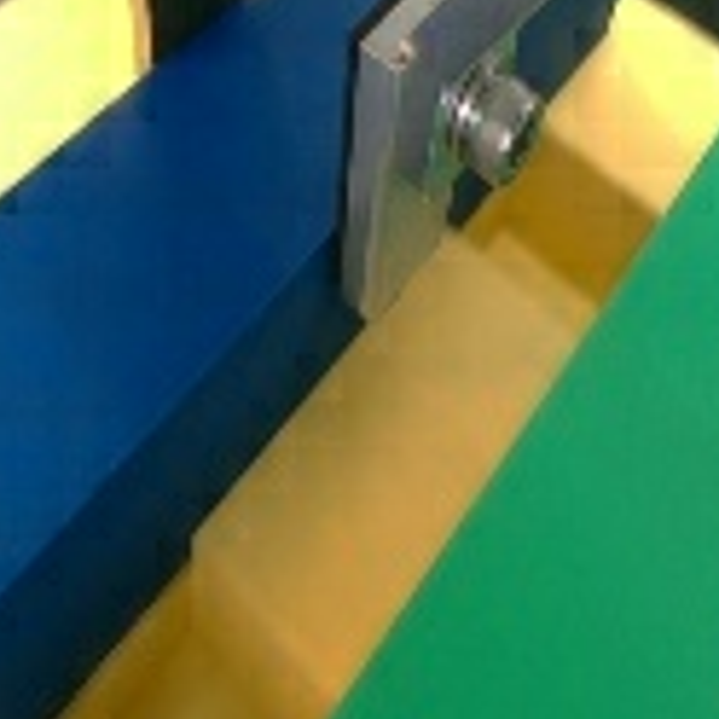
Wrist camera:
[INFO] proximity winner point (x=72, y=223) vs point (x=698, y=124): Point (x=72, y=223)
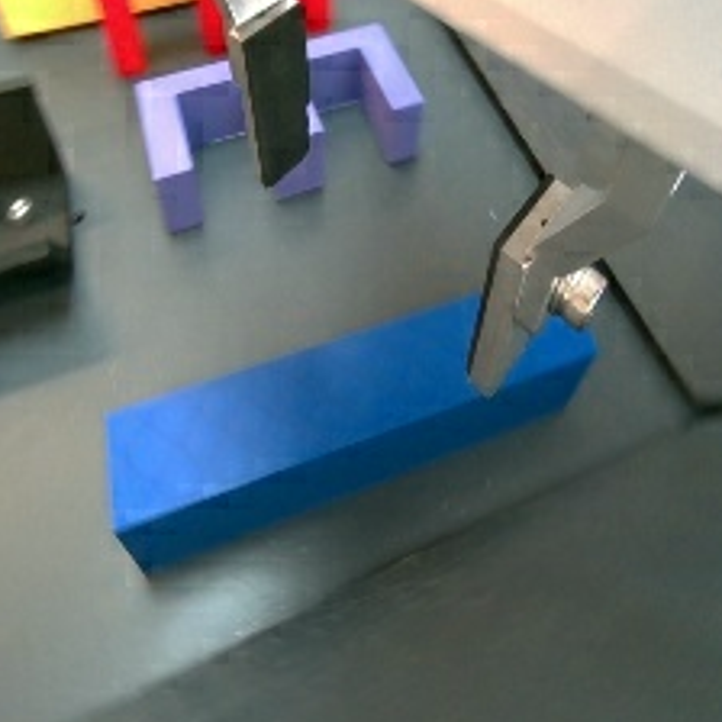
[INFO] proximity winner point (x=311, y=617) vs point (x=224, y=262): Point (x=311, y=617)
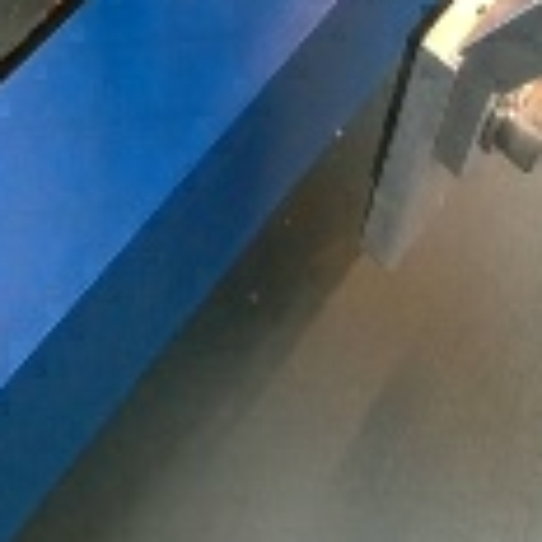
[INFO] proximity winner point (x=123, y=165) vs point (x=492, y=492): Point (x=123, y=165)
